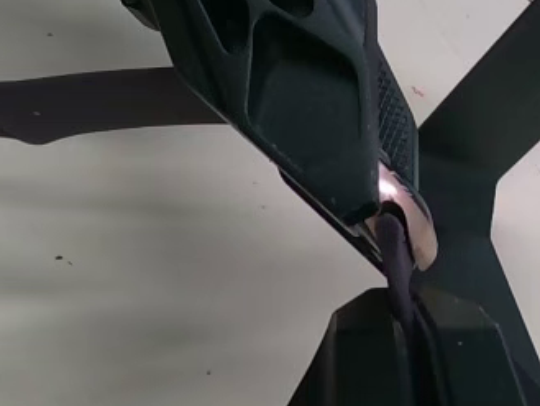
Work out whether pixel (171,342) or pixel (383,87) is the more distant one. Format: JSON
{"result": "pixel (171,342)"}
Pixel (43,344) or pixel (194,36): which one is nearer the camera? Format: JSON
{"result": "pixel (194,36)"}
Which would the camera see as farther away: pixel (227,364) or pixel (319,81)? Format: JSON
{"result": "pixel (227,364)"}
Pixel (64,178) — depth in metres? Format: JSON
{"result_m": 0.187}
Compute the norm of the vector from pixel (227,364) to pixel (194,36). (in metres) Format: JSON
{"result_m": 0.107}
what is distance between pixel (383,87) and pixel (319,81)
(in metres) Format: JSON
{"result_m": 0.015}
